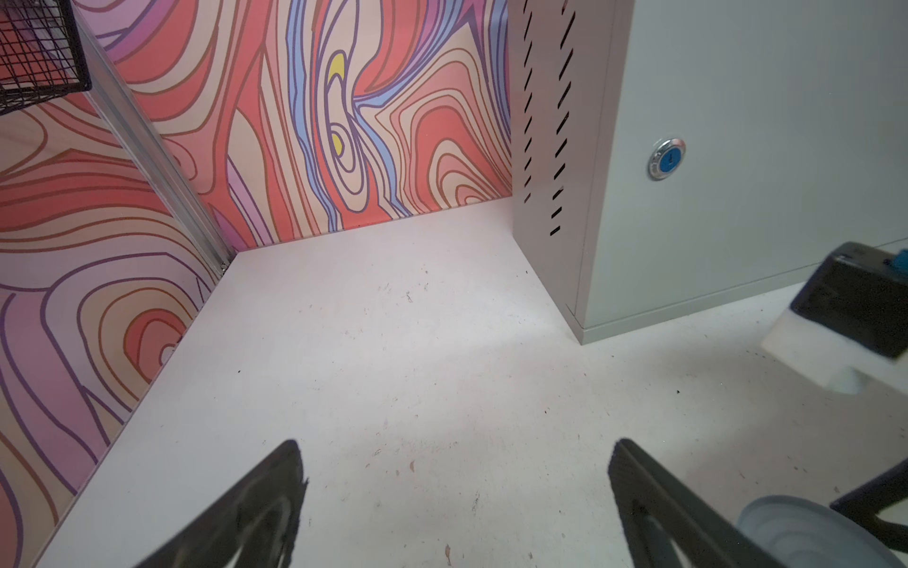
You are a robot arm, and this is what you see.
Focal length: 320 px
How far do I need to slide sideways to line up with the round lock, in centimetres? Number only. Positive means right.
14.9
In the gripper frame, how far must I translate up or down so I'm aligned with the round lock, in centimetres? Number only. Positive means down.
-5.8
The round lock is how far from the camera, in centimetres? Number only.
22.1
